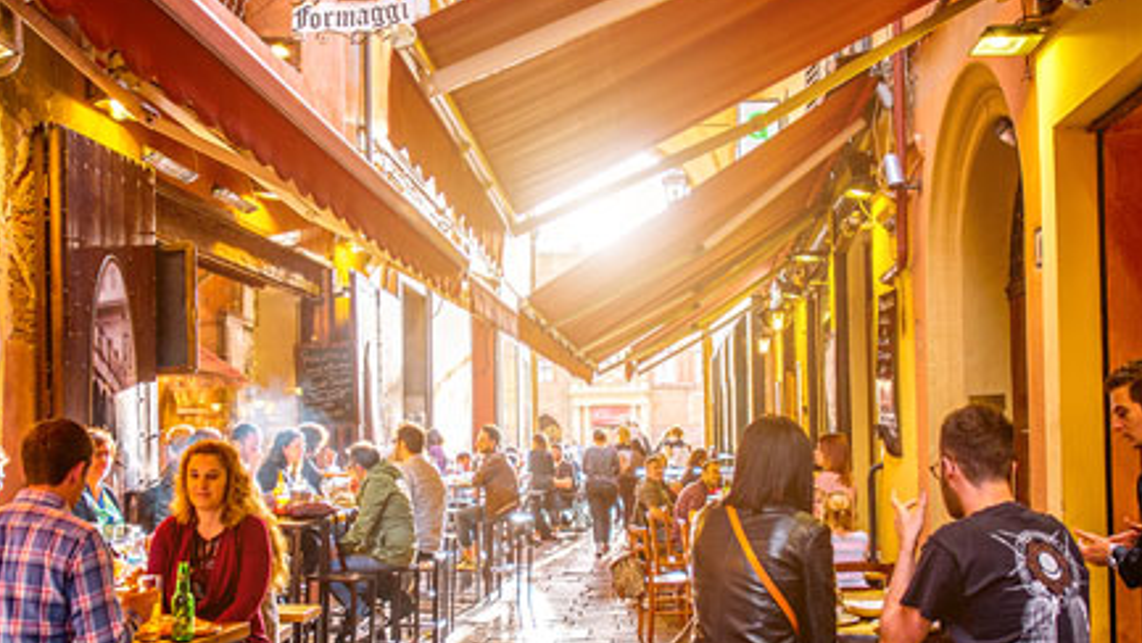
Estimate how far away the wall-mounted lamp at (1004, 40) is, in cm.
469.5
